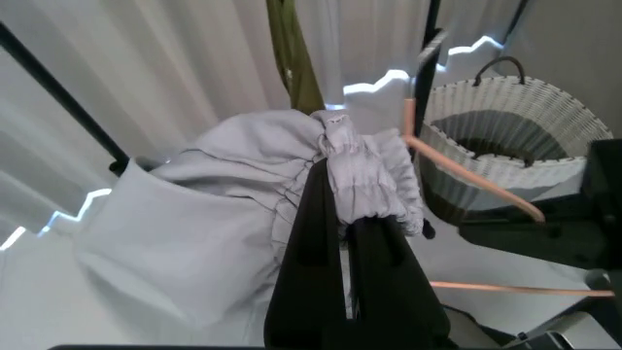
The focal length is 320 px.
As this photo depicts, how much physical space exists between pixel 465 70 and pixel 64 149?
196.5 centimetres

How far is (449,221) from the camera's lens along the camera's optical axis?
3.928ft

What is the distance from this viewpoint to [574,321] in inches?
16.27

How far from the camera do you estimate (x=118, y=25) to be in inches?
40.66

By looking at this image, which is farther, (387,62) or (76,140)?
(387,62)

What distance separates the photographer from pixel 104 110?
1.22 meters

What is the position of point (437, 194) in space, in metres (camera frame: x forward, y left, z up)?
(1.118, -0.457, -0.063)

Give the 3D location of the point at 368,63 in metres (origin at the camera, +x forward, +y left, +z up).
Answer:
(1.587, -0.301, 0.572)

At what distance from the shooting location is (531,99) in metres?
1.00

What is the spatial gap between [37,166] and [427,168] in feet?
4.99

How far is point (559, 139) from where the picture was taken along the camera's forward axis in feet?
3.27

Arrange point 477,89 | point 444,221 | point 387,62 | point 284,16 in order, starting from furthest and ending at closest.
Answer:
point 387,62 > point 444,221 > point 477,89 > point 284,16

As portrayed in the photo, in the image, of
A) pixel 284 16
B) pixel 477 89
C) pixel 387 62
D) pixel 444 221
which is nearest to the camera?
pixel 284 16

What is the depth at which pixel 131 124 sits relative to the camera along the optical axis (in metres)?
1.34

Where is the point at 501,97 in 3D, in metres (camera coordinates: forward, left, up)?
(1.045, -0.645, 0.266)

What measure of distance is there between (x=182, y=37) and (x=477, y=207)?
118.7 cm

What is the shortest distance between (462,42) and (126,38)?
165.2cm

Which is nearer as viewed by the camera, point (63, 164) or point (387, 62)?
point (63, 164)

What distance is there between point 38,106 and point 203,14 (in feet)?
2.19

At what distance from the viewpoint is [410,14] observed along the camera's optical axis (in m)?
1.46

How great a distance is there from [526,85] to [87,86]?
1.49 meters

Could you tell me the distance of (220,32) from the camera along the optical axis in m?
1.18

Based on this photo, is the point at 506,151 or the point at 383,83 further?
the point at 383,83
